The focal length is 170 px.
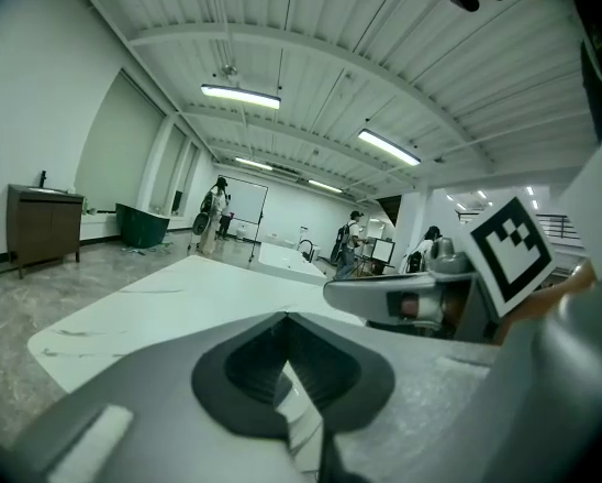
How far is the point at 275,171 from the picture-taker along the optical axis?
4.233m

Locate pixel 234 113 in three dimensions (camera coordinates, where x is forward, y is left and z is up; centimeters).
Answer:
(256.5, 127.2, 251.9)

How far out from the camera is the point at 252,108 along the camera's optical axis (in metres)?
2.377

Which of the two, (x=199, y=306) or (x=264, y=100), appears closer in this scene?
(x=199, y=306)

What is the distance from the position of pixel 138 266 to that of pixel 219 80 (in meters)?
2.931

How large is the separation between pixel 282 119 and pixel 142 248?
338.0 cm

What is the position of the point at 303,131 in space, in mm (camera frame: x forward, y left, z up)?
(2867, -90, 2159)

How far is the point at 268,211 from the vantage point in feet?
14.401

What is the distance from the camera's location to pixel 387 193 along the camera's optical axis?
4115mm

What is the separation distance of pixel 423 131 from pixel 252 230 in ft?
14.589

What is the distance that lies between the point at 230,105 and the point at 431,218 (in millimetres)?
4965

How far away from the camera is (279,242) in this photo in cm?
449.0

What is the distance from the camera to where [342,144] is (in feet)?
10.037

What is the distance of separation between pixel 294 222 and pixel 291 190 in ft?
2.875

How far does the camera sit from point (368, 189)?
4396 mm

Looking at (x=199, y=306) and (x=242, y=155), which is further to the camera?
(x=242, y=155)

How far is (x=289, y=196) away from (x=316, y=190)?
770 mm

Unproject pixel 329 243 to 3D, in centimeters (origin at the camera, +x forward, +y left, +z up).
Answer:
(463.3, -78.7, -6.5)

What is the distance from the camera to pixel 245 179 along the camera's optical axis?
4.231m

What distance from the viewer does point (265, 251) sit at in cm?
223.8

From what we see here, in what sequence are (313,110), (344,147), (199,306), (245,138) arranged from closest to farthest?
(199,306) → (313,110) → (344,147) → (245,138)

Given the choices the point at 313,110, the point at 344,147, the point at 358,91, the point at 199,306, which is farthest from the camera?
the point at 344,147

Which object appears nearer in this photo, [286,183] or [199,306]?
[199,306]
